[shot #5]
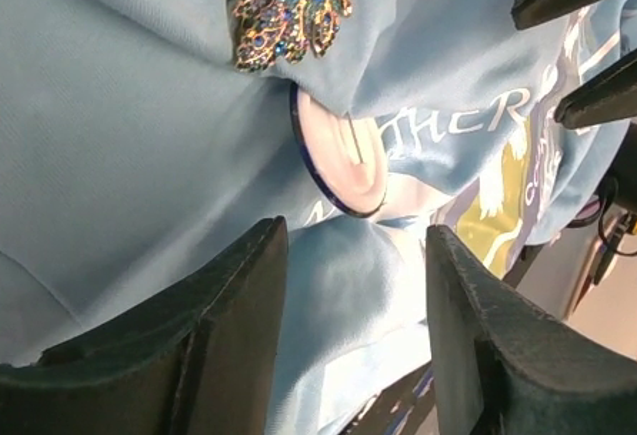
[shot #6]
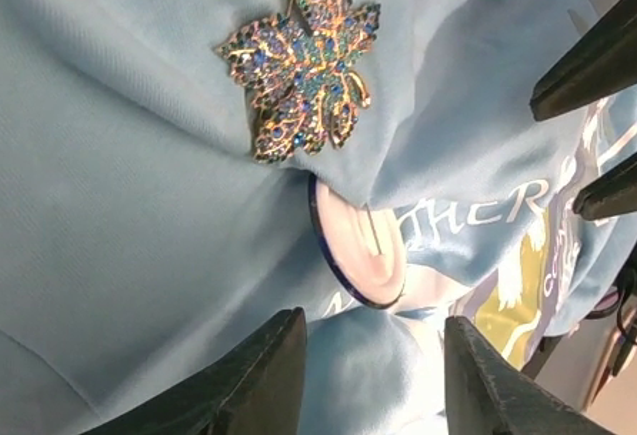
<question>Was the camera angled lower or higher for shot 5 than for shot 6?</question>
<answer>lower</answer>
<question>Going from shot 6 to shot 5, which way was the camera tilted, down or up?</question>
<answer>down</answer>
